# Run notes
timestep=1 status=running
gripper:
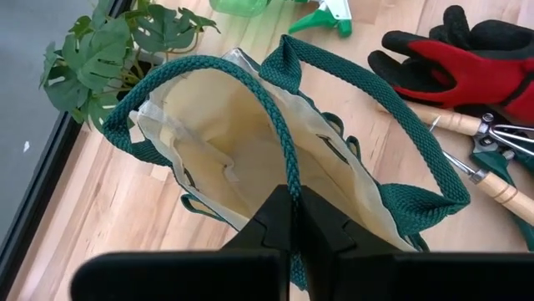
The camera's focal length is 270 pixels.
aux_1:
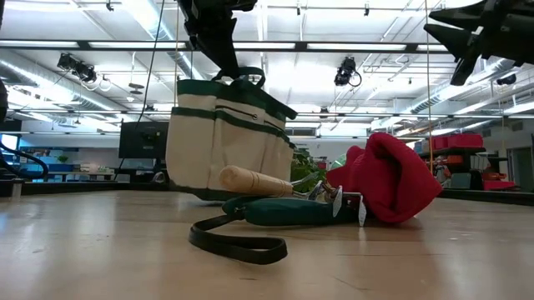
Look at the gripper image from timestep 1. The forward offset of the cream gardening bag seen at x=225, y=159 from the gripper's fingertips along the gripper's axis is four centimetres.
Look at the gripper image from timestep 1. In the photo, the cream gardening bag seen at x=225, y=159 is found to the left of the gripper.
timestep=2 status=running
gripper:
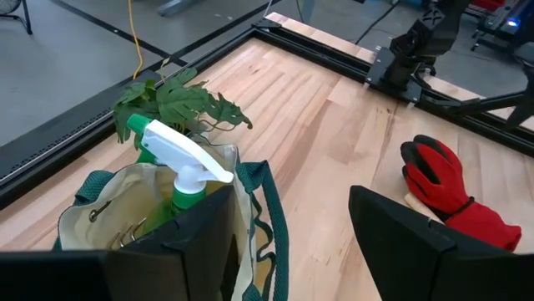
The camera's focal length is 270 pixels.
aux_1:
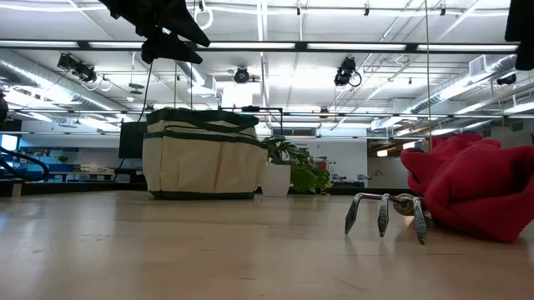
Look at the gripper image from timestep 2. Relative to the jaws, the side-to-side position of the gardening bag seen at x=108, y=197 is thirteen centimetres left.
